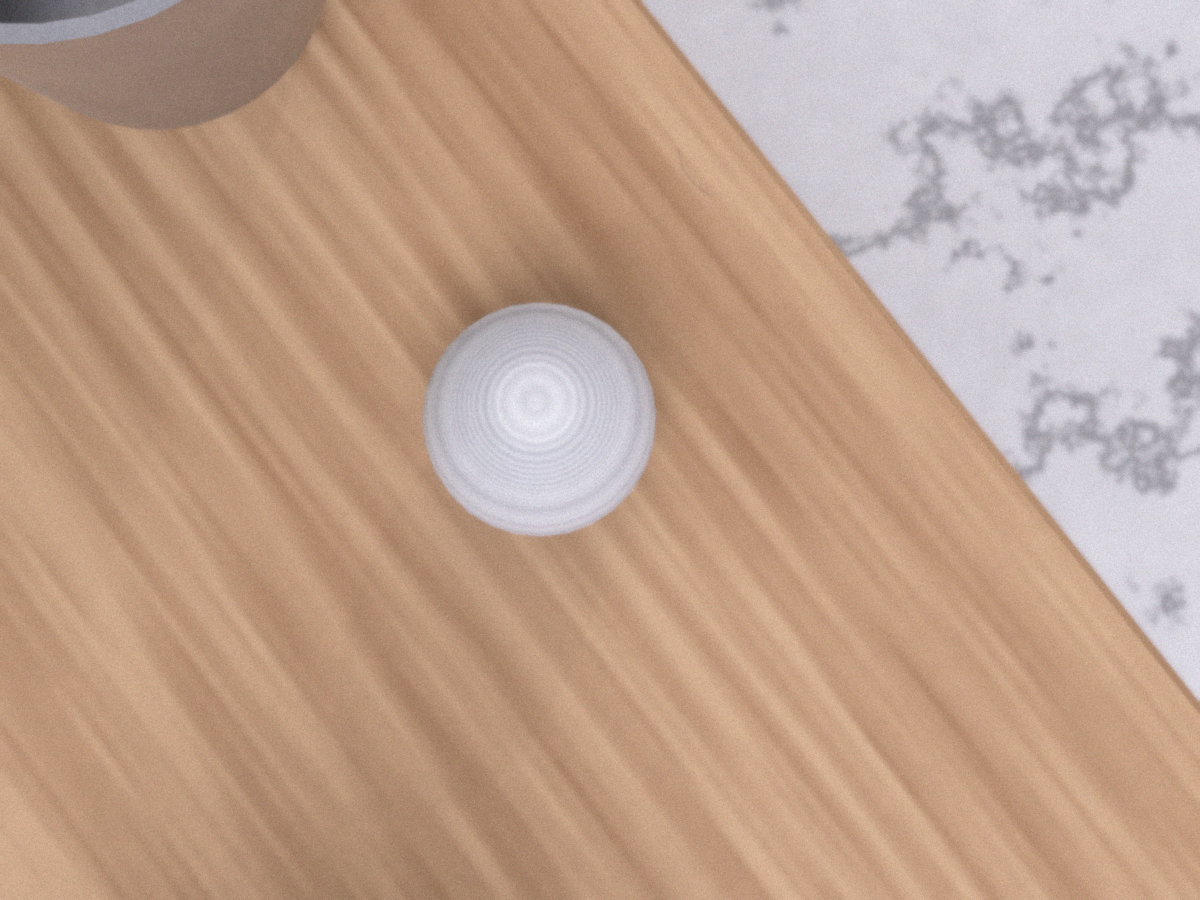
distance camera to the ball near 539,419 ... 32.8 cm
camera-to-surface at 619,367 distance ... 33.6 cm
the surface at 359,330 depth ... 37.1 cm
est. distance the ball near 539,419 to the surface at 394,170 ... 7.1 cm
